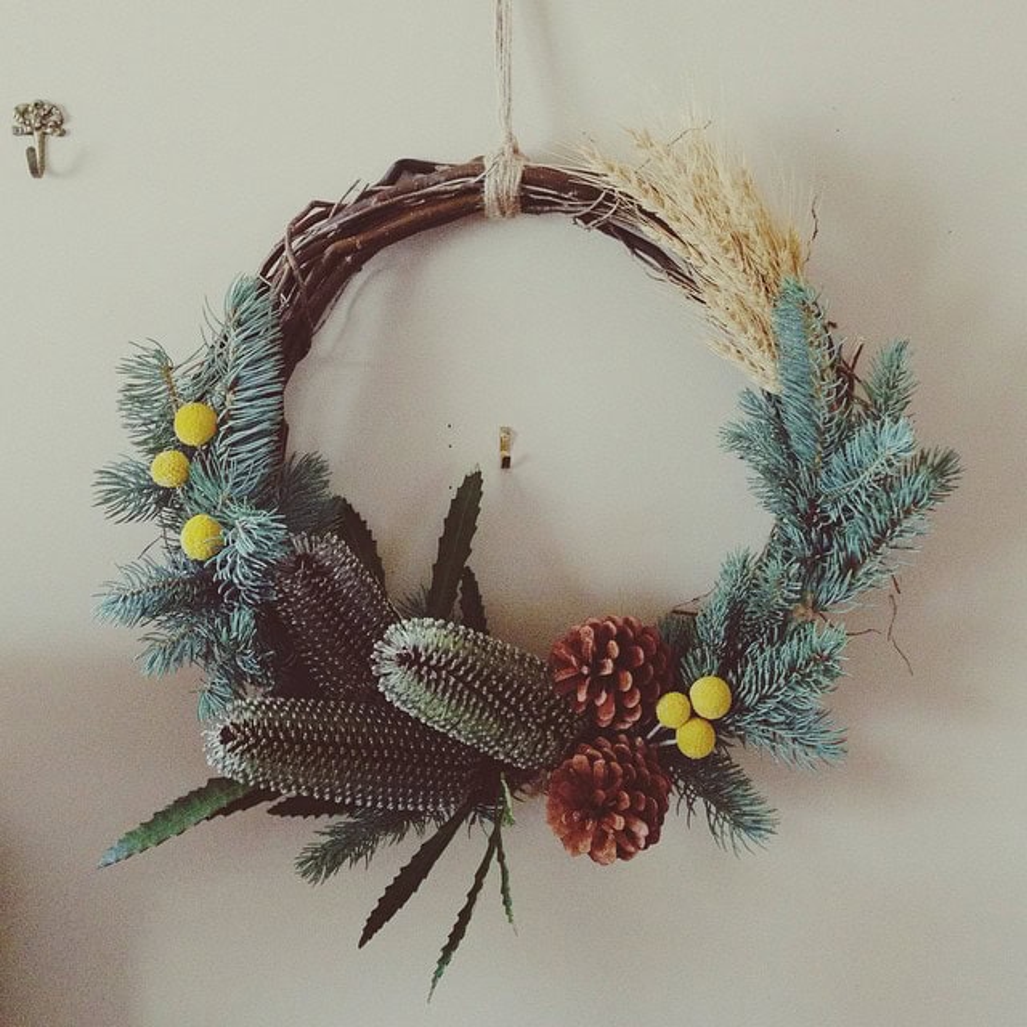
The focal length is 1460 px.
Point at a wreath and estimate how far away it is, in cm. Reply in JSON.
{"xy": [432, 653], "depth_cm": 70.7}
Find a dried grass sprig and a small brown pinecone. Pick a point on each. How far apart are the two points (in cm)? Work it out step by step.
Dried grass sprig: at (708, 238), depth ≈ 72.8 cm
Small brown pinecone: at (608, 799), depth ≈ 73.2 cm
Offset across the image ≈ 28.4 cm
Depth offset = 73.2 − 72.8 = 0.4 cm
Straight-line distance = √(offset across the image² + depth offset²) = √(28.4² + 0.4²) = 28.4 cm
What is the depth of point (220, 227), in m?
0.788
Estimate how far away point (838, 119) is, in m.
0.796
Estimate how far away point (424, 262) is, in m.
0.795
